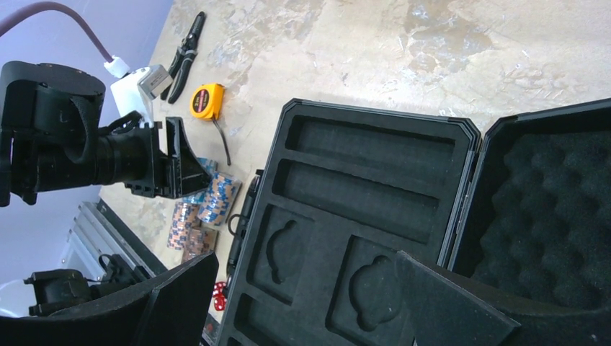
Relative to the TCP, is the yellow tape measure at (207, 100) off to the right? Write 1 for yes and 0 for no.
0
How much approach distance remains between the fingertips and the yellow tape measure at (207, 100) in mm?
Still 364 mm.
